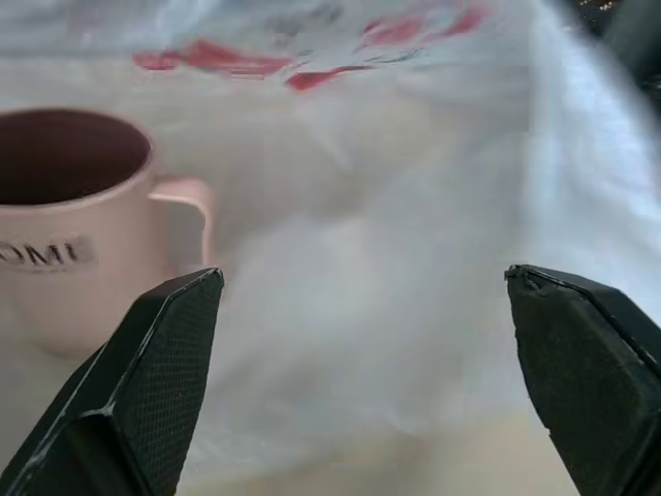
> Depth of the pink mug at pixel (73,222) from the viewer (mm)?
147 millimetres
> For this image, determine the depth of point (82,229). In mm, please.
150 millimetres
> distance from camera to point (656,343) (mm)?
62 millimetres
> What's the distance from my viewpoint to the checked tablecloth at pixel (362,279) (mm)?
no checked tablecloth visible
